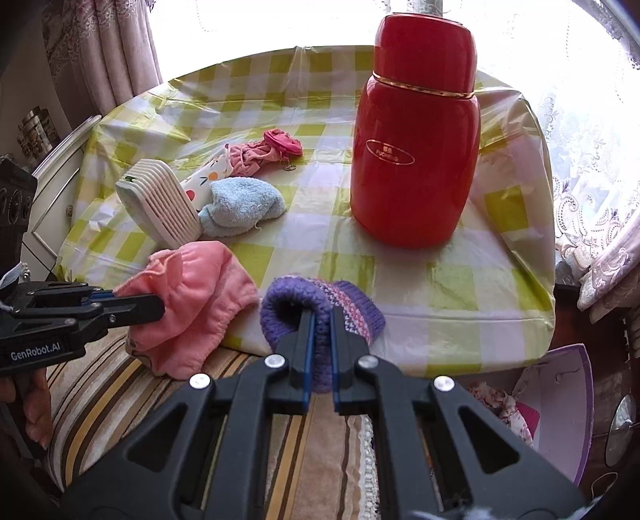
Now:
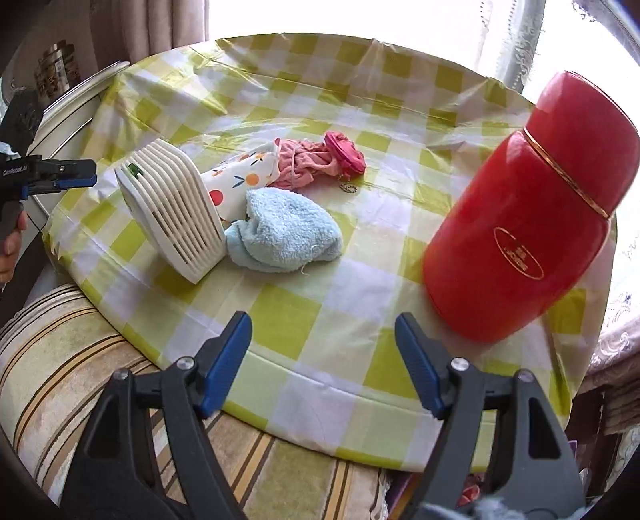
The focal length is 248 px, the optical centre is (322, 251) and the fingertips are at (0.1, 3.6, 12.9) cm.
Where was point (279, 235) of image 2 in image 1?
[232, 202]
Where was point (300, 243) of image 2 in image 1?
[249, 205]
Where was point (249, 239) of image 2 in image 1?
[213, 210]
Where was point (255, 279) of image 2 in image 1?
[225, 242]
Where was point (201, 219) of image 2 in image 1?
[180, 205]
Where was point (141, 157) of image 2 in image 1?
[132, 171]
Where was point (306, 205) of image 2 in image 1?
[252, 182]
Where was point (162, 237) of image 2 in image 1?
[154, 218]
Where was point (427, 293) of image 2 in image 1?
[357, 222]
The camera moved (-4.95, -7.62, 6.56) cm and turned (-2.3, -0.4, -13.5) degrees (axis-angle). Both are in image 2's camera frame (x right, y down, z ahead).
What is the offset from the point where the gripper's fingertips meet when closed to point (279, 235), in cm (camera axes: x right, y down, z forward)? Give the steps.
In image 1: (232, 202)
Lens distortion: too large to triangulate
Estimated depth ≈ 20.1 cm
Right of the camera = (x − centre x) × depth / focal length = (279 − 322) × 20.1 / 248 = -3.5 cm
Down from the camera = (y − centre y) × depth / focal length = (235 − 251) × 20.1 / 248 = -1.3 cm
From the fingertips = (right, down, depth) − fingertips = (-3.5, -1.3, 20.1) − (0.1, 3.6, 12.9) = (-3.6, -4.9, 7.2) cm
Between the fingers? no
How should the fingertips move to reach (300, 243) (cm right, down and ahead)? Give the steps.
In image 1: (249, 205)
Lens distortion: small
With the camera's turn undone = (249, 205) rotated by (2.3, 0.4, 13.5) degrees = (264, 179)
Shift in y = 179 − 243 = -64 px
Pixels from centre = 179 − 251 = -72 px
Depth = (focal length × move down − pixels from centre × move ahead) / shift = (248 × (-7.62) − (-72) × 6.56) / (-64) = (-1889.76 − (-472.32)) / (-64) = -1417.44 / (-64) = 22.1 cm
Right of the camera = (x − centre x) × depth / focal length = (300 − 322) × 22.1 / 248 = -2.0 cm
Down from the camera = (y − centre y) × depth / focal length = (243 − 251) × 22.1 / 248 = -0.7 cm
From the fingertips = (right, down, depth) − fingertips = (-2.0, -0.7, 22.1) − (0.1, 3.6, 12.9) = (-2.1, -4.3, 9.2) cm
Between the fingers? no
